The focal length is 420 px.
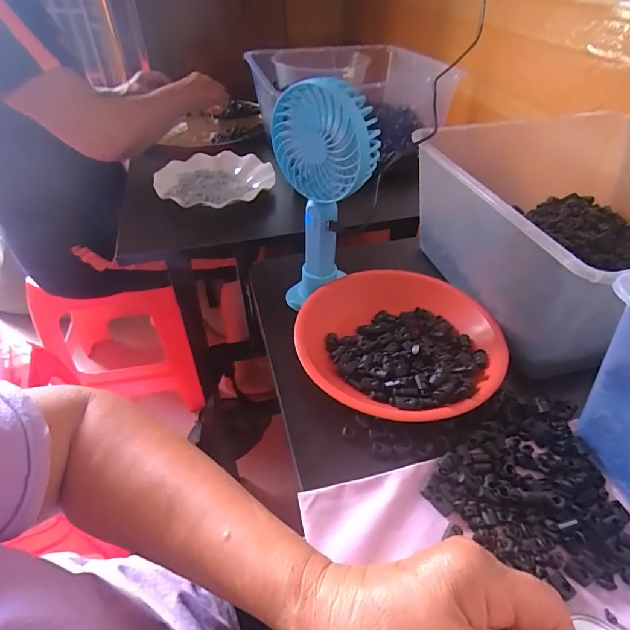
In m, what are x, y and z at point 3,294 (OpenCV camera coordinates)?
(-1.088, -0.071, 1.462)

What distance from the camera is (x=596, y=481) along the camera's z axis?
31.0cm

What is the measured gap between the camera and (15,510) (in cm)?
23.7

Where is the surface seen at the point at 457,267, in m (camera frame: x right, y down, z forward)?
(0.158, -0.053, 0.464)

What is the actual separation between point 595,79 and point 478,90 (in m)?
0.288

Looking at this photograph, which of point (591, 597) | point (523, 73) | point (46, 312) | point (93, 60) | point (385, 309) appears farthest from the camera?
point (93, 60)

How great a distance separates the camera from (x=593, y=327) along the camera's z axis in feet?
1.097

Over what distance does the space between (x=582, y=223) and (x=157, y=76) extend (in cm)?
91.8

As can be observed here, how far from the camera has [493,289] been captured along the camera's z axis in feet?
1.349

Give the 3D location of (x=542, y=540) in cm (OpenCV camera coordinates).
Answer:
(15.4, 15.3, 28.4)

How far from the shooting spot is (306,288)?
0.471m

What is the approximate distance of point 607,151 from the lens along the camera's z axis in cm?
54.2

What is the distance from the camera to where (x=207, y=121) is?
3.141ft

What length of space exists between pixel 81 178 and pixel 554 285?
721 mm

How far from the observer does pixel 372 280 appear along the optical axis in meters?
0.469

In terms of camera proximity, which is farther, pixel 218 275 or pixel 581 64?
pixel 218 275

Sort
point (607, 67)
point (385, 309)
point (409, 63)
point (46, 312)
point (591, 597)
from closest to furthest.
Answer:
point (591, 597) < point (385, 309) < point (607, 67) < point (409, 63) < point (46, 312)

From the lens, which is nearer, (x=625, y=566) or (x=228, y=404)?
(x=625, y=566)

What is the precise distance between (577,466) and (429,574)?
18.5 cm

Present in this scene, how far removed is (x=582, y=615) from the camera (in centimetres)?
25.5

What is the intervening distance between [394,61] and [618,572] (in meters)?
0.868

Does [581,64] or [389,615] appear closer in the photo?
[389,615]

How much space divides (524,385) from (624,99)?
1.410 ft
